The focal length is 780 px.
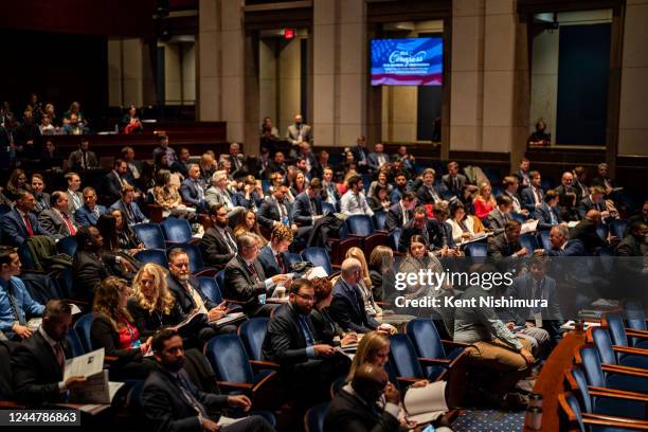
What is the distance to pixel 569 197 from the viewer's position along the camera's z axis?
12461 millimetres

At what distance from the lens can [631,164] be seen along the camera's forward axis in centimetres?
1353

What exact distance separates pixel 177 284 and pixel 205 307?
44 cm

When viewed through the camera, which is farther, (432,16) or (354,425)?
(432,16)

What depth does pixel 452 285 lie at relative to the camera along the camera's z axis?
26.0ft

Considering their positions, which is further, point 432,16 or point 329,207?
point 432,16

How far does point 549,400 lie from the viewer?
4992 mm

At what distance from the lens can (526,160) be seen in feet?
43.9

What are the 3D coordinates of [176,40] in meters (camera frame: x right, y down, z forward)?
(-4.35, -5.16, 23.00)

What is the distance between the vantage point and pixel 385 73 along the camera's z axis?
52.4 ft

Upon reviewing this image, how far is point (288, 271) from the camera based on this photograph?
7.54m

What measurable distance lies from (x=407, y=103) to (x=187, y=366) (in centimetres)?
1613

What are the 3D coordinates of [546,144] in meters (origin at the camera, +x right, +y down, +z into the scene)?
(4.60, -1.47, 16.11)

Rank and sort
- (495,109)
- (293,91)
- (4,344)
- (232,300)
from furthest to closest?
1. (293,91)
2. (495,109)
3. (232,300)
4. (4,344)

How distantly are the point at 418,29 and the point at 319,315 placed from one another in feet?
46.2

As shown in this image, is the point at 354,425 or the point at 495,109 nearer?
the point at 354,425

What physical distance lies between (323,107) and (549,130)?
5432mm

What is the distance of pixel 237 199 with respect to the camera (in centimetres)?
1111

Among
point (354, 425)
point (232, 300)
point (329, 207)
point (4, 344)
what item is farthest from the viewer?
point (329, 207)

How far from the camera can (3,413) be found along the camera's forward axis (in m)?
4.23

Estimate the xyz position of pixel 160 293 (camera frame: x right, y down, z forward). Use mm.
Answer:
(-1165, 554, 5562)

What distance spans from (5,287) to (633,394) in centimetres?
433

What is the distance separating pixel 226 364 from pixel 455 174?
898cm
